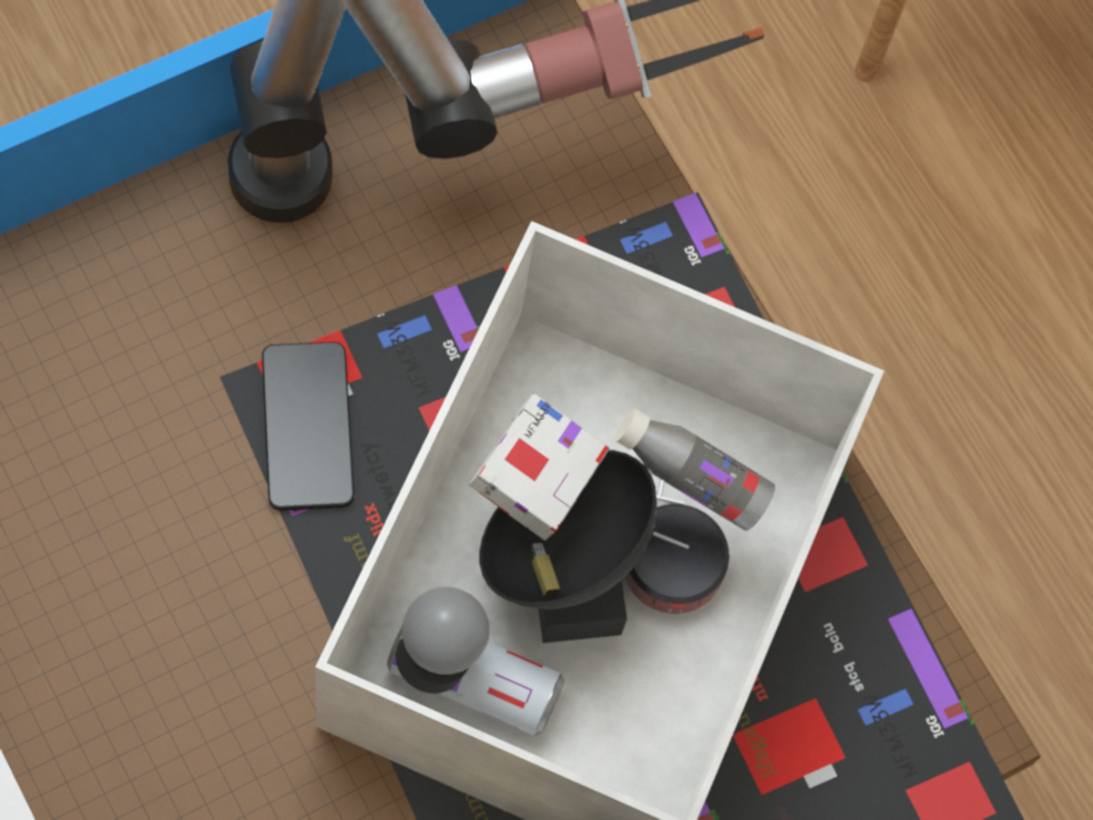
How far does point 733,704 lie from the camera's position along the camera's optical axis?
209.2cm

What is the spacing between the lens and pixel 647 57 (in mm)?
3243

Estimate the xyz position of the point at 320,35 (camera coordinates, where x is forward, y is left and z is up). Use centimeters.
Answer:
(207.4, 17.2, 28.4)

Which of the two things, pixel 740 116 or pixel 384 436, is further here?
pixel 740 116

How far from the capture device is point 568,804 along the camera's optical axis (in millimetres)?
2055

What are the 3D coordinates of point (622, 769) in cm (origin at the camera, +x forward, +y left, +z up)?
(216.9, -6.0, -28.5)

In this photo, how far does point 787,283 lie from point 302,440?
3.399 feet

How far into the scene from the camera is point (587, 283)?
7.213 feet

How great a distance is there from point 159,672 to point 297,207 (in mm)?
412

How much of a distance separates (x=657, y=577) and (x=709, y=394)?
183 mm

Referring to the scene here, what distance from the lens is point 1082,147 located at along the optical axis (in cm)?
324.3

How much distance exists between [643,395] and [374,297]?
242 mm

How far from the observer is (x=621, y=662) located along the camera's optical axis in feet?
7.221

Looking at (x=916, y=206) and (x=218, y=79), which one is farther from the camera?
(x=916, y=206)

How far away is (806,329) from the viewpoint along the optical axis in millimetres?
3129

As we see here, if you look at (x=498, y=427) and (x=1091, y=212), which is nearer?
(x=498, y=427)

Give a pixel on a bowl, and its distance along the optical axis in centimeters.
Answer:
(579, 540), 216.9 centimeters

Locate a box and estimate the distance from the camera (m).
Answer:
(539, 466), 2.124 m

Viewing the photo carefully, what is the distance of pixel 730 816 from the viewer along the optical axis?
2.164 metres
